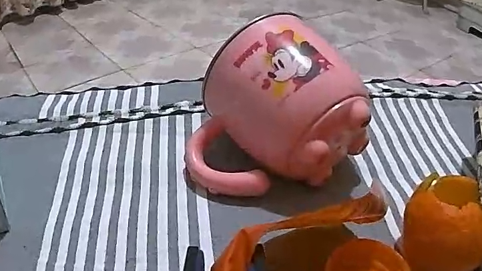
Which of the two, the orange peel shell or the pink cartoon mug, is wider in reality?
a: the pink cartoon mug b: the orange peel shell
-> a
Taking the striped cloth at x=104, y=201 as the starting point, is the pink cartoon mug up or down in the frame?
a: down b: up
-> b
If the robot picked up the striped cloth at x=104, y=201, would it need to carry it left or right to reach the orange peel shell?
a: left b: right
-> b
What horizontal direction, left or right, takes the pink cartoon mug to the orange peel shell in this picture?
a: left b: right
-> b
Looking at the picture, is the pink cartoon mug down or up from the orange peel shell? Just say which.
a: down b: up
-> b
